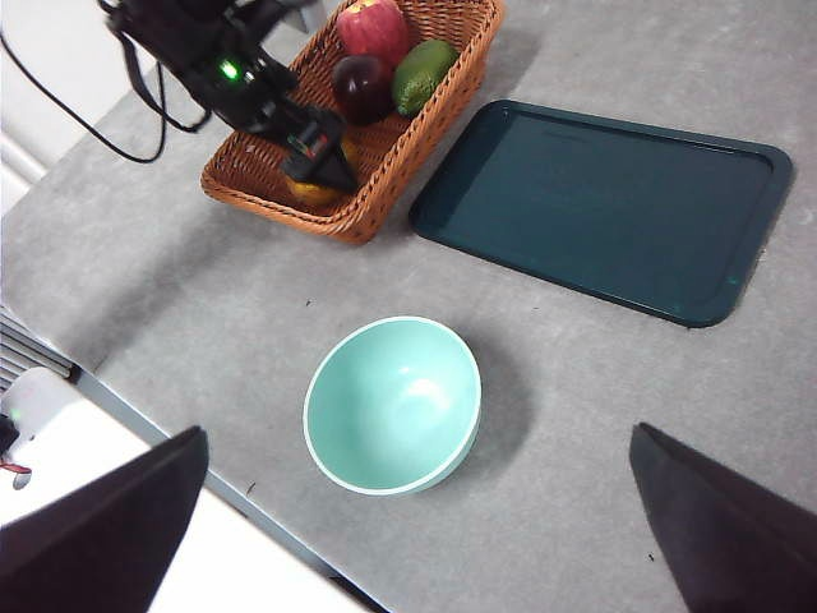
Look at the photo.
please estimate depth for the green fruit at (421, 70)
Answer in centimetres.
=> Estimated at 52.0 centimetres.
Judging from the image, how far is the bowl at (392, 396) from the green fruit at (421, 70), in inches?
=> It comes to 11.6 inches.
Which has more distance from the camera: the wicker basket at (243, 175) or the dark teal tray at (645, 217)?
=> Probably the wicker basket.
